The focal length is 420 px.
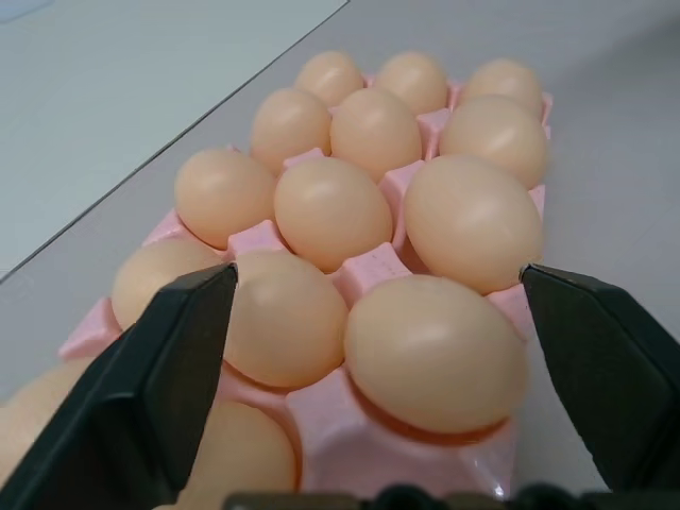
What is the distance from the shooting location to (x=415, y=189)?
0.130m

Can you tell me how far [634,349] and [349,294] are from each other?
78mm

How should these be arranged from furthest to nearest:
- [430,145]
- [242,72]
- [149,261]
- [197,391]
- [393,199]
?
[242,72]
[430,145]
[393,199]
[149,261]
[197,391]

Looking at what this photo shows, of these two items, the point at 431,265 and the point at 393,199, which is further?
the point at 393,199

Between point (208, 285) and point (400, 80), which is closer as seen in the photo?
point (208, 285)

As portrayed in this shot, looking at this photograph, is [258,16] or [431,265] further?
[258,16]

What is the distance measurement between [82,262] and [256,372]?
138 mm

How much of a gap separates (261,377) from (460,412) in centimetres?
5.2

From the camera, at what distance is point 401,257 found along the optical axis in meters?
0.145

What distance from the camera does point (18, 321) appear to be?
180 millimetres

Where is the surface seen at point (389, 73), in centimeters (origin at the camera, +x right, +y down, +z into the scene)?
(2.4, -8.8, 20.0)

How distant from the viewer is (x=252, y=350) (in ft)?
0.361

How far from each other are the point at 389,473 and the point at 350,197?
0.273 ft

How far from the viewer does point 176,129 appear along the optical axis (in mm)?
272

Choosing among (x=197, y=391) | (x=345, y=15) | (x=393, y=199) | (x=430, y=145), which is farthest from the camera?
(x=345, y=15)

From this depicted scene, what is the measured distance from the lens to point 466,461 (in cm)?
9.7

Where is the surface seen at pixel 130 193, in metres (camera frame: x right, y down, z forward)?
(-0.118, -0.035, 0.233)

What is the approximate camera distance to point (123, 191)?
0.235m

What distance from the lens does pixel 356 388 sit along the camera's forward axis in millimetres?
109

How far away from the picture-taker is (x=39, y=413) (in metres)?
0.104

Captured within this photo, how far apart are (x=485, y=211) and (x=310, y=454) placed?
80 mm

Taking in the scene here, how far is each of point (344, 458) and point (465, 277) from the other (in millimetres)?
59

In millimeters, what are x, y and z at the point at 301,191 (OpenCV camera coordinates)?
(-13, -21, 137)
